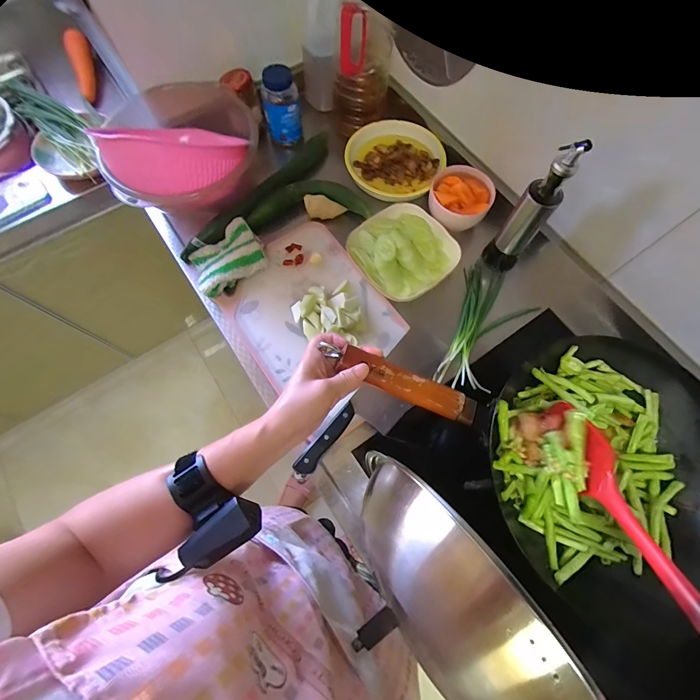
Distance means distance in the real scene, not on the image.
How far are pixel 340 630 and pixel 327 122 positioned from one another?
93.5 centimetres

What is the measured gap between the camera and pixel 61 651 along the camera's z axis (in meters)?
0.17

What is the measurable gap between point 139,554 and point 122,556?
1.2 centimetres

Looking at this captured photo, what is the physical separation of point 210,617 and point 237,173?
642 millimetres

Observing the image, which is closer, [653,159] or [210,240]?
[653,159]

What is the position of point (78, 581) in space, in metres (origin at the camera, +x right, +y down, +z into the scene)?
(-0.200, 0.171, 0.254)

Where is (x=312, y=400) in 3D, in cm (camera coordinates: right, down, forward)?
(-3.6, 4.7, 32.4)

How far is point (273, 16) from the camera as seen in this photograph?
27.77 inches

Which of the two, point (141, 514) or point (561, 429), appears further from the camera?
point (561, 429)

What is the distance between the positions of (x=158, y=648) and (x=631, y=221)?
71.9cm

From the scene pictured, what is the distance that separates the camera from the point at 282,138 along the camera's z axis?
2.321ft

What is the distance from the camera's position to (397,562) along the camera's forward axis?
309mm

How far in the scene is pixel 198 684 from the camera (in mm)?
194

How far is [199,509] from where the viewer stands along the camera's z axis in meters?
0.31

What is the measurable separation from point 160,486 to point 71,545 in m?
0.07

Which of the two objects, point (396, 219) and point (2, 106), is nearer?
point (396, 219)

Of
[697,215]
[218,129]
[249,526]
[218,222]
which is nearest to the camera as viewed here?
[249,526]

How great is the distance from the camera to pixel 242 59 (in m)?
0.73

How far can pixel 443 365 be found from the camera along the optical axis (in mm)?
575

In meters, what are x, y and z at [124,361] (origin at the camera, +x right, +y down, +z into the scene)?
(-0.905, 0.046, 1.376)

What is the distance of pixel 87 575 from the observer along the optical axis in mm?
260

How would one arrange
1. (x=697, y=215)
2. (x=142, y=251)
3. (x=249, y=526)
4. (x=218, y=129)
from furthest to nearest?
(x=142, y=251)
(x=218, y=129)
(x=697, y=215)
(x=249, y=526)

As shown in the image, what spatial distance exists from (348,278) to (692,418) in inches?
20.92
